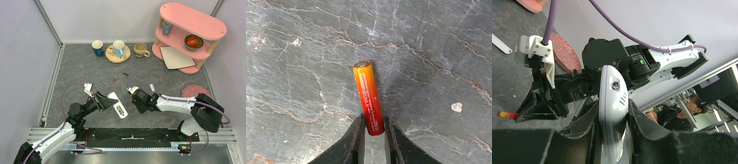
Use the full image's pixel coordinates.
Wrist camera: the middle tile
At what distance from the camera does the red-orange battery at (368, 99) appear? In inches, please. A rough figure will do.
Looks like 5 inches.
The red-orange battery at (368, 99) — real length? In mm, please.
It's about 45 millimeters long.
